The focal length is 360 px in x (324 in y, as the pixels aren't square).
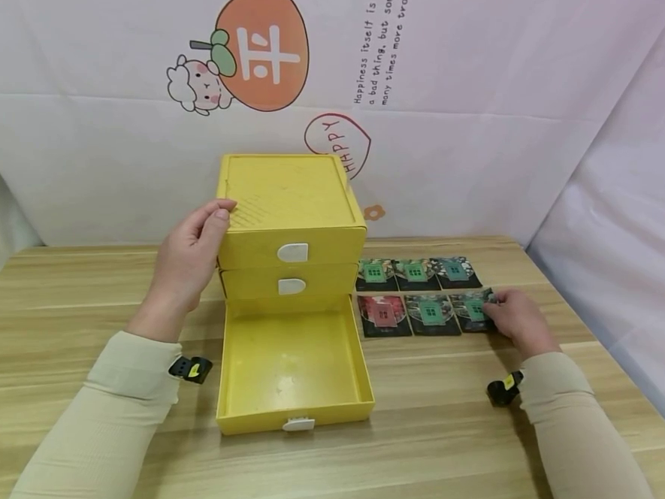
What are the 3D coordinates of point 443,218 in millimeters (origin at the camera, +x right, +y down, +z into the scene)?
(230, -72, 744)

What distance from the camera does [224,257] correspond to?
44.3 cm

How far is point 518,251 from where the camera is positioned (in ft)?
2.548

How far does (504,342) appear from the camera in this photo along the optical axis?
0.585m

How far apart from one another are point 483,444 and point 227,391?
33.8cm

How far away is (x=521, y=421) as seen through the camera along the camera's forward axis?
1.580 feet

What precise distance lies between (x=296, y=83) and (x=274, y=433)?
52.6 cm

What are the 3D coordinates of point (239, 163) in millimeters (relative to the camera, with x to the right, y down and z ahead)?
(-140, -145, 537)

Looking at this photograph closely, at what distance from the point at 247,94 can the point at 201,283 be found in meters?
0.322

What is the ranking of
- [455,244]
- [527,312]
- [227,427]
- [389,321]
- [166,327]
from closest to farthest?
1. [166,327]
2. [227,427]
3. [527,312]
4. [389,321]
5. [455,244]

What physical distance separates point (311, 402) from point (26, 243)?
2.091 feet

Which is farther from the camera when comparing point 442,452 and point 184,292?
point 442,452

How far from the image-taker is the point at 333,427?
45.4cm

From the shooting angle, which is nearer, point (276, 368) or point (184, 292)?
point (184, 292)

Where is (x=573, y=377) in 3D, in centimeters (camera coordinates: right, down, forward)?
(29.3, 17.3, 43.6)

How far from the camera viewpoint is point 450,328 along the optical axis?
0.594 m

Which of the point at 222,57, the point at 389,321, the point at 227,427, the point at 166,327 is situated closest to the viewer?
the point at 166,327

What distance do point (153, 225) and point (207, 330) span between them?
0.251 meters

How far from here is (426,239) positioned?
0.769 metres

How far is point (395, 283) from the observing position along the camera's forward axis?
66.9cm

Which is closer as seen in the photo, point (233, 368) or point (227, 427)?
point (227, 427)

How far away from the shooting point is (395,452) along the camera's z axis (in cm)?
43.4

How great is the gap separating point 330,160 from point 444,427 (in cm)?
45.1
